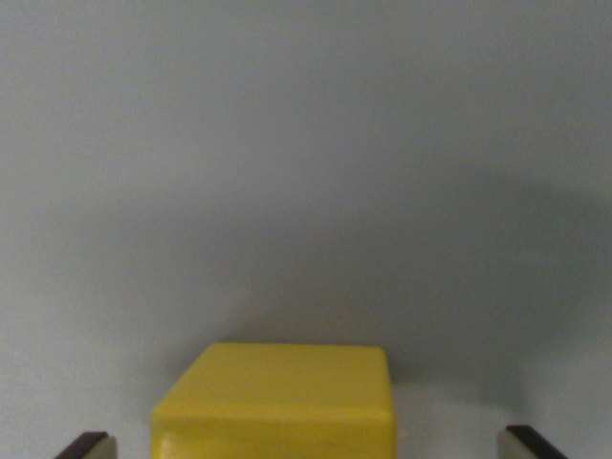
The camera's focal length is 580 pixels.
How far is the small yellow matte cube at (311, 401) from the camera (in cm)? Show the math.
Actual size ≈ 4.6 cm
Edges: (162, 401), (392, 401)
Size in the image = 392 - 162 = 230 px
Distance = focal length × actual size / size in the image = 580 × 4.6 / 230 = 11.6 cm
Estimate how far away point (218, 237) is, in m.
0.149
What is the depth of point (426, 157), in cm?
14.4
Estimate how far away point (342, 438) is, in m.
0.112
